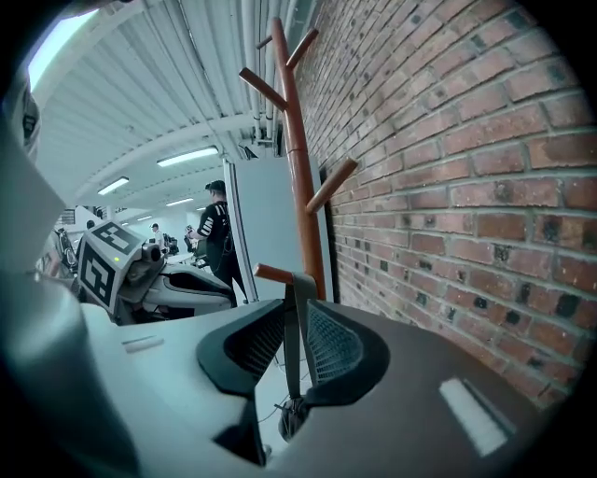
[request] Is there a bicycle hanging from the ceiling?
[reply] No, there is no bicycle hanging from the ceiling.
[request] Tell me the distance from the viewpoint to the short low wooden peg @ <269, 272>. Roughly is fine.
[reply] 6 in
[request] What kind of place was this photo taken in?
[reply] It was taken indoors, in a workspace with ceiling lights and people in the background.
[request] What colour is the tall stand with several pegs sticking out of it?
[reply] The stand is an orange-brown colour.
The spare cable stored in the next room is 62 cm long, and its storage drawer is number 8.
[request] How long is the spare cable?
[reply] The spare cable is 62 cm long.
